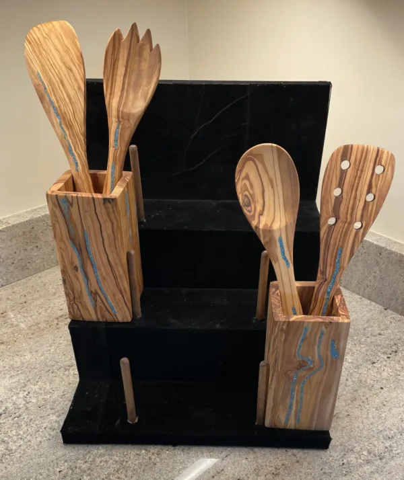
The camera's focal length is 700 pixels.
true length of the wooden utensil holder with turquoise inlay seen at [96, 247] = 7 inches
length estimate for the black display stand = 18 inches
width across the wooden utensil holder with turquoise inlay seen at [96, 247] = 4 inches
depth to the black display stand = 35 inches
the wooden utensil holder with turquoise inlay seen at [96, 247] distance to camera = 30 inches
